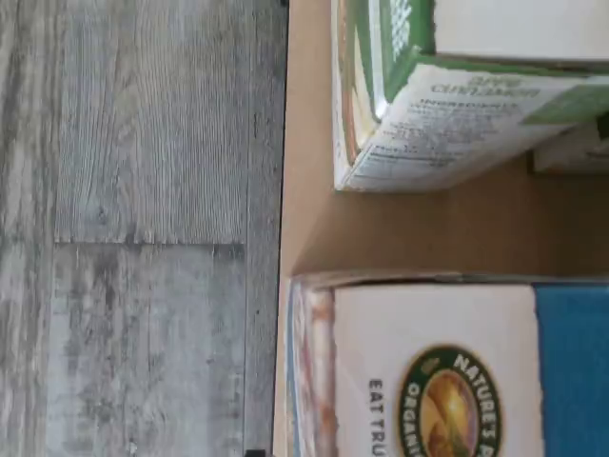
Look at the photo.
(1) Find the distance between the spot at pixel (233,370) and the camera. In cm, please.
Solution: approximately 39.3 cm
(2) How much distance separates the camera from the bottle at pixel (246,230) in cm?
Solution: not in this picture
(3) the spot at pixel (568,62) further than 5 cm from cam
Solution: yes
